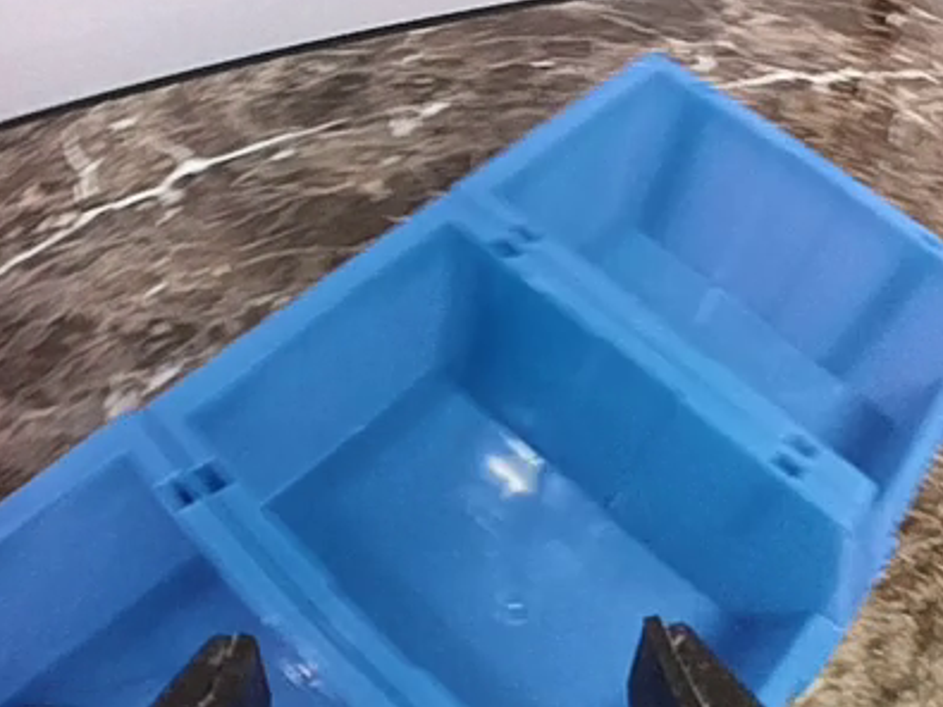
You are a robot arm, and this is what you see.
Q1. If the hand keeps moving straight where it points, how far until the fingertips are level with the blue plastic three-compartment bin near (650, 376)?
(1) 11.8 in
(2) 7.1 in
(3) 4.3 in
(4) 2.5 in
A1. 2

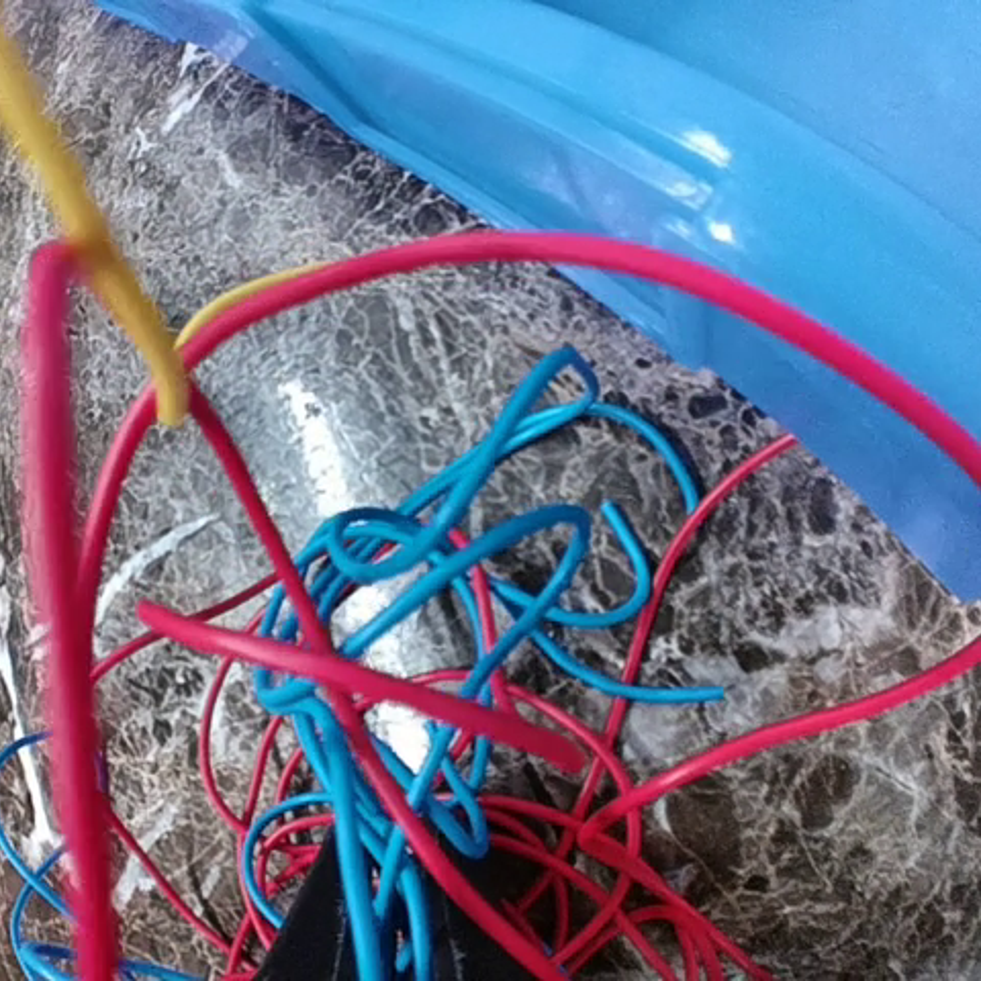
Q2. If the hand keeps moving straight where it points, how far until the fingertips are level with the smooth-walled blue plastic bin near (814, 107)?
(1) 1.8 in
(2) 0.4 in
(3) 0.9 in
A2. 1

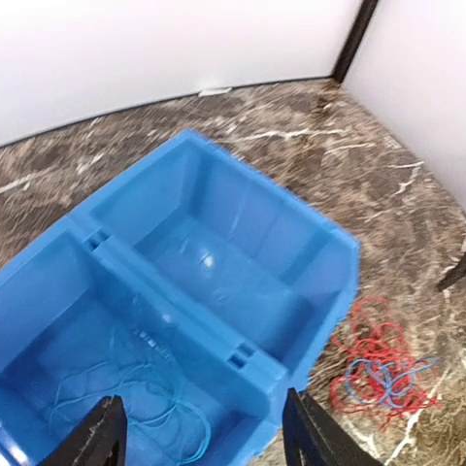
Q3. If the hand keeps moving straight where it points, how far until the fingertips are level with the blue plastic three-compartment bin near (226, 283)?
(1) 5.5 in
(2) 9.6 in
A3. 2

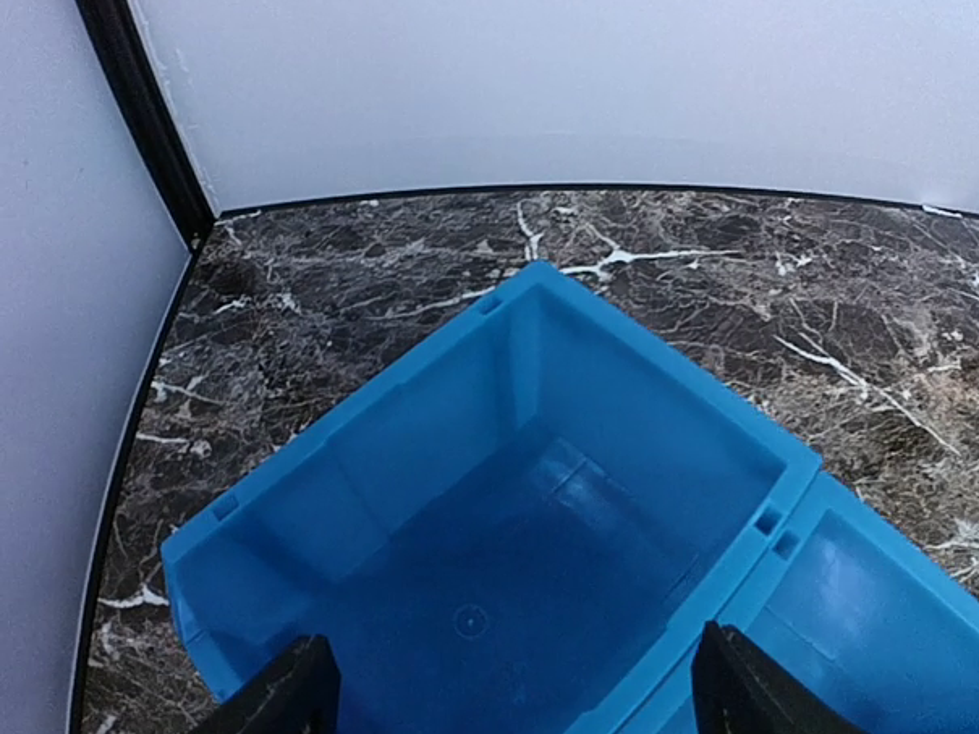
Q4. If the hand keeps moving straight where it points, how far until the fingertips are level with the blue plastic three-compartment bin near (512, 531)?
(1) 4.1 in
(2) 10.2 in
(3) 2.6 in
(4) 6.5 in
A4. 4

